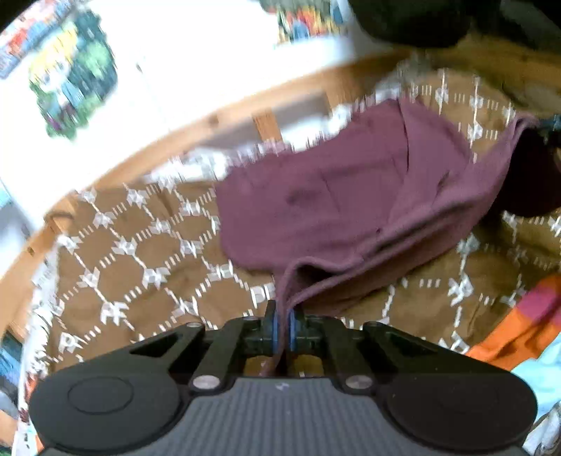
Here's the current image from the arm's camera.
[request] Find the maroon garment. Give the pixel, then the depth in inches.
[reply] (315, 211), 14 inches
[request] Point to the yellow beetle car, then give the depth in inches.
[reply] This photo doesn't show any yellow beetle car.
[request] Tell me if the spot at (146, 237) is farther away than the spot at (272, 69). Answer yes or no.
[reply] No.
[request] Where in the image do you see the brown bedspread, and how far from the camera (in inches)?
[reply] (133, 253), 13 inches
